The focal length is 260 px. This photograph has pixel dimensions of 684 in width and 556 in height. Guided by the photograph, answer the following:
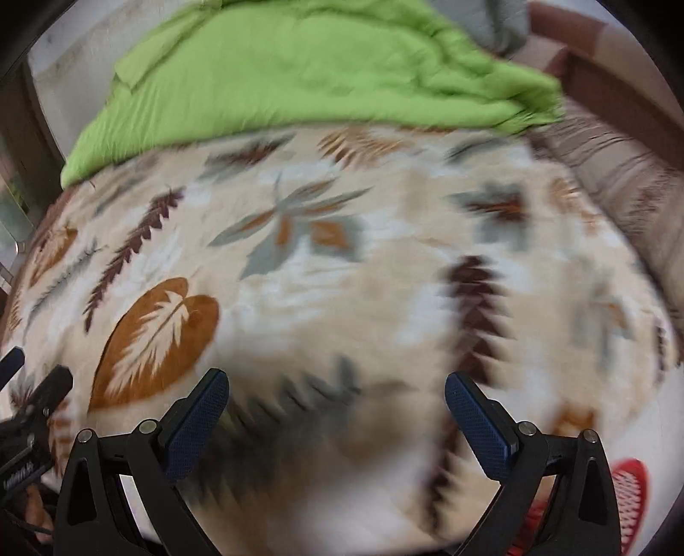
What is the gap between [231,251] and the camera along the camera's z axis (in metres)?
0.23

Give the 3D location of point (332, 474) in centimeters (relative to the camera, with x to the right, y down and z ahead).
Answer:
(-0.3, 10.7, 13.1)

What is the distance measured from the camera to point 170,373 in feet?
0.54

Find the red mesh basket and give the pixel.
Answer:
(629,488)

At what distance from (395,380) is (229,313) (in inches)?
5.22

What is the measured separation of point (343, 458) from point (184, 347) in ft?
0.47

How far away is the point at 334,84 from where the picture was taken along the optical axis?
0.39 meters

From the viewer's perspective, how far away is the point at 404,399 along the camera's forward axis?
153 millimetres

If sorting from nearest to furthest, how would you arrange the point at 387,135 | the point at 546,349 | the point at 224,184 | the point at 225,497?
1. the point at 225,497
2. the point at 546,349
3. the point at 224,184
4. the point at 387,135

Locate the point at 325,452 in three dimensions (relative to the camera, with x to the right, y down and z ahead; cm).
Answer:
(-0.7, 9.4, 13.8)

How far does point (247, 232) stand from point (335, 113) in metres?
0.30

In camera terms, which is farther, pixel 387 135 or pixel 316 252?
pixel 387 135

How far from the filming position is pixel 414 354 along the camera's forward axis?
169 mm

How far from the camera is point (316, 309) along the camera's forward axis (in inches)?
7.64

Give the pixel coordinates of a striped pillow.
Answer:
(620, 171)

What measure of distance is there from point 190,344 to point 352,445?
0.14 metres

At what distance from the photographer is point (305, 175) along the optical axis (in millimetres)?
297

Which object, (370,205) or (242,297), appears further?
(370,205)

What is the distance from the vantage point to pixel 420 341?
0.574 feet
